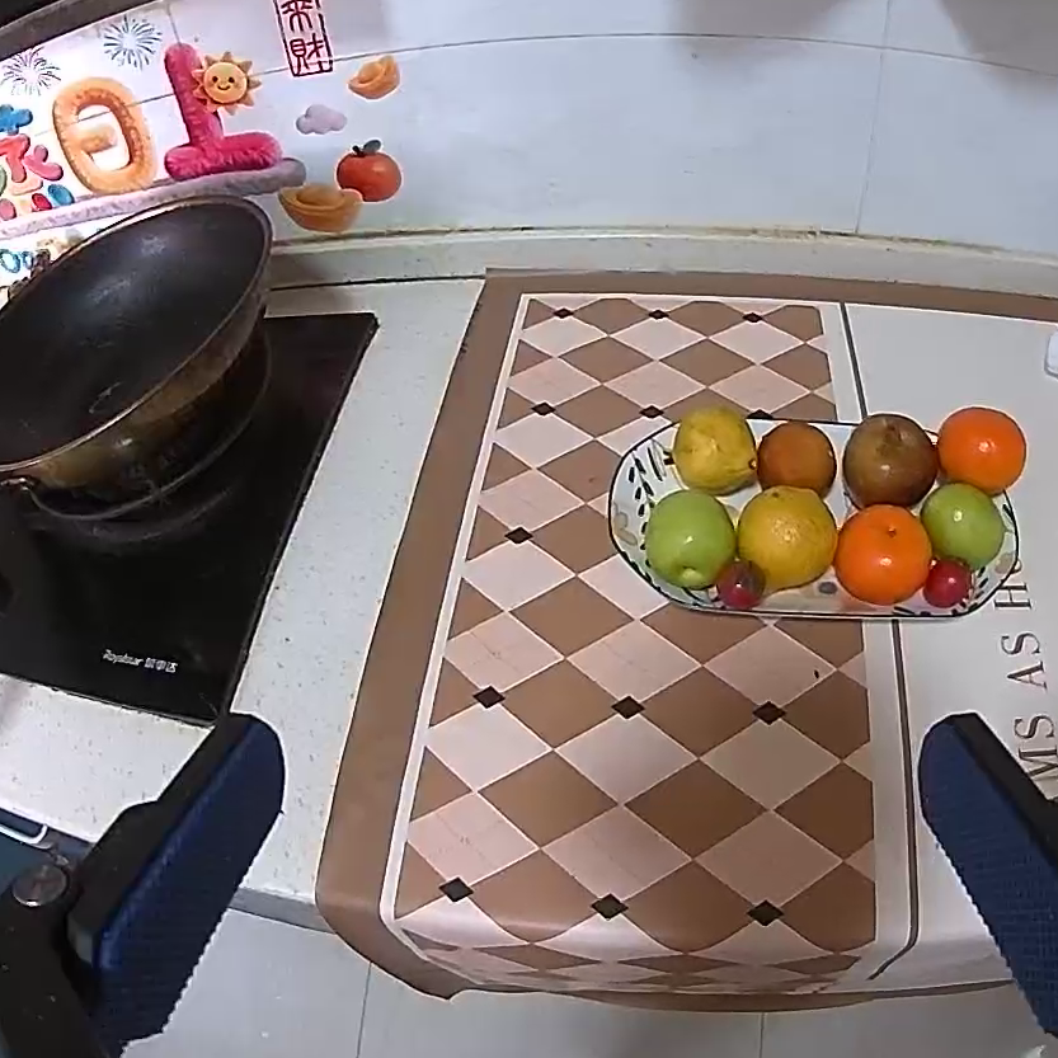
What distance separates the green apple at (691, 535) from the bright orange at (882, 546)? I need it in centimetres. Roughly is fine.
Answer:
12
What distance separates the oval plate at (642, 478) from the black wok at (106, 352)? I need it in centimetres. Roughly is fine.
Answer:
49
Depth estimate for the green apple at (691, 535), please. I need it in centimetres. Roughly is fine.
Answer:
46
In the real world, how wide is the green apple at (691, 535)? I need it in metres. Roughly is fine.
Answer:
0.06
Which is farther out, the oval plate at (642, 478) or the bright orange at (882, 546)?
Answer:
oval plate
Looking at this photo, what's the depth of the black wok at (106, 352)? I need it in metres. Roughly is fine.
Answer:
0.59
